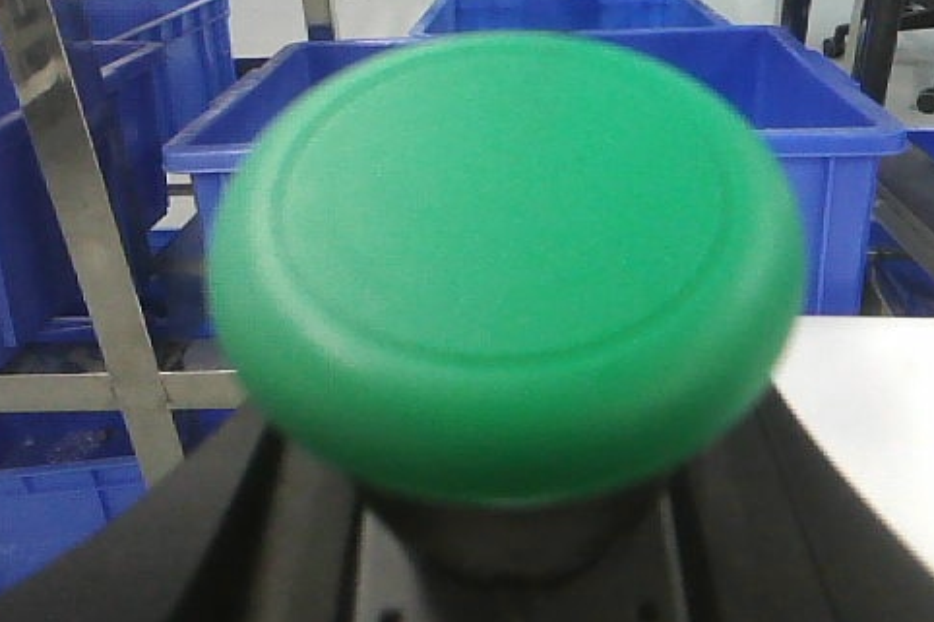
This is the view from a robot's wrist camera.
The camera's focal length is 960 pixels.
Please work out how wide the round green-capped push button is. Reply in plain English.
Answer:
49 millimeters
